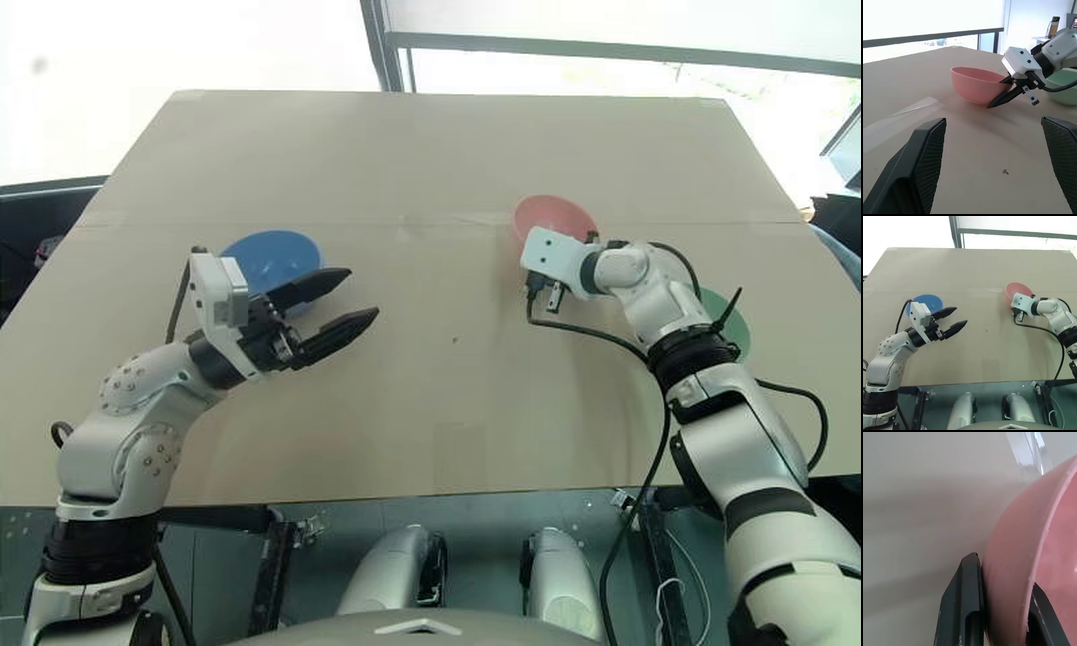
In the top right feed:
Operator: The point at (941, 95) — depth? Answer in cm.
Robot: 44cm
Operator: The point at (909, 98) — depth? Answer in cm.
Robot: 43cm
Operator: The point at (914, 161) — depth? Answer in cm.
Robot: 6cm
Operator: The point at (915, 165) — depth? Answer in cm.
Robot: 6cm
